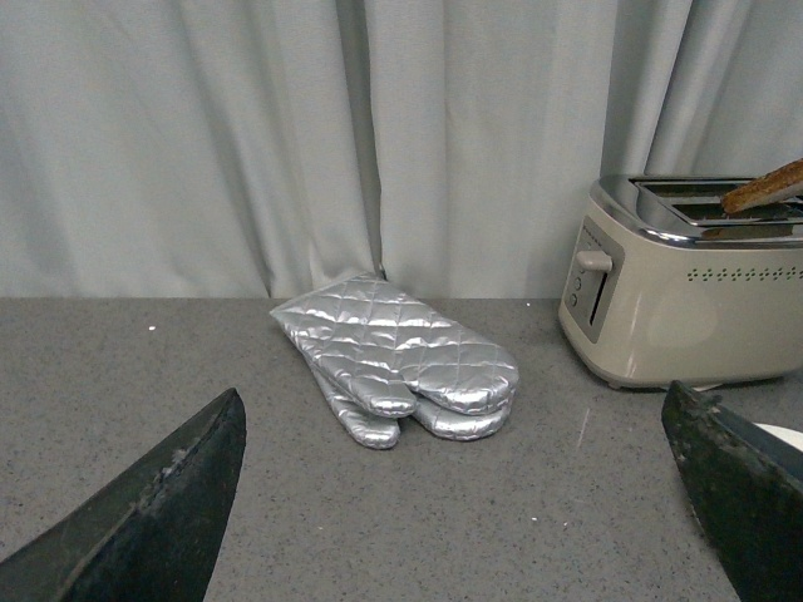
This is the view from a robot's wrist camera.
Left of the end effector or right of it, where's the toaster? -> right
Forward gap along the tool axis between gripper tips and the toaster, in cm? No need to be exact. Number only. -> 32
